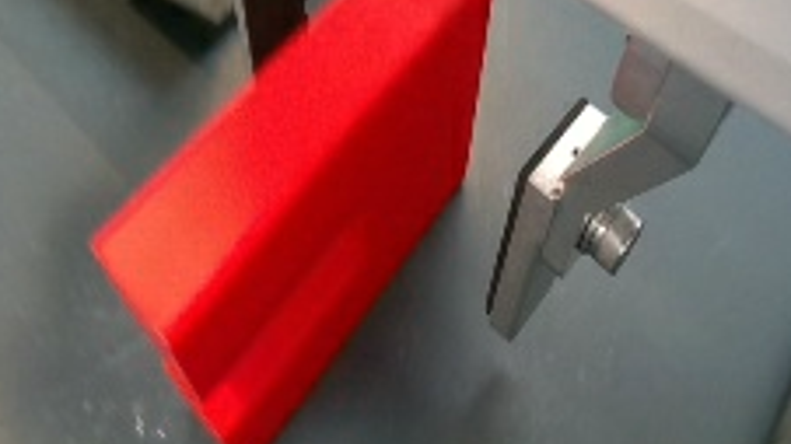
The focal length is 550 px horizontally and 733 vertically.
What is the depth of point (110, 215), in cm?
18.3
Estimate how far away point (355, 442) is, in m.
0.149
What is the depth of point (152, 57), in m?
0.213
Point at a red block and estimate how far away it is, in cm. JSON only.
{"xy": [253, 256], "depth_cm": 10.3}
